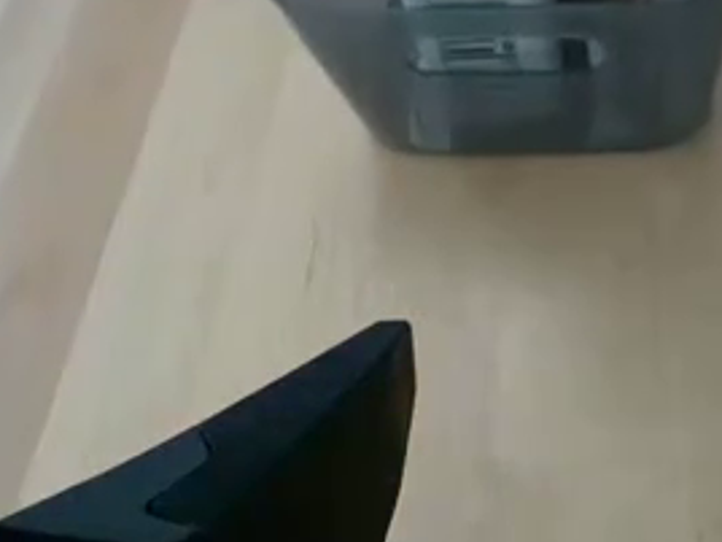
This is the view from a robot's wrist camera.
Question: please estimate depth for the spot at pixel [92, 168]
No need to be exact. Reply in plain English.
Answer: Measured from the camera, the spot at pixel [92, 168] is 344mm away.

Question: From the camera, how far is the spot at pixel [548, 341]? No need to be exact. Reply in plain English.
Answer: Relative to the camera, the spot at pixel [548, 341] sits at a depth of 265mm.

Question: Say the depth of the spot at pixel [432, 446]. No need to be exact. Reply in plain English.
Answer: The range from the camera to the spot at pixel [432, 446] is 262mm.

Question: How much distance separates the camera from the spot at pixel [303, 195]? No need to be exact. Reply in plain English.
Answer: The distance between the camera and the spot at pixel [303, 195] comes out to 314mm.

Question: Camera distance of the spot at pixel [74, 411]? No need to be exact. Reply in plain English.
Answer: The depth at the spot at pixel [74, 411] is 302mm.

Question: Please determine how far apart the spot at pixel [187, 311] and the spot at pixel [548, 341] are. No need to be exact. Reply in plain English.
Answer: Measured point to point, the spot at pixel [187, 311] and the spot at pixel [548, 341] are 119mm apart.

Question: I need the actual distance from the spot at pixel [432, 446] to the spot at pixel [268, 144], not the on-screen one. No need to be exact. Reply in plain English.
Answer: Measured point to point, the spot at pixel [432, 446] and the spot at pixel [268, 144] are 129mm apart.

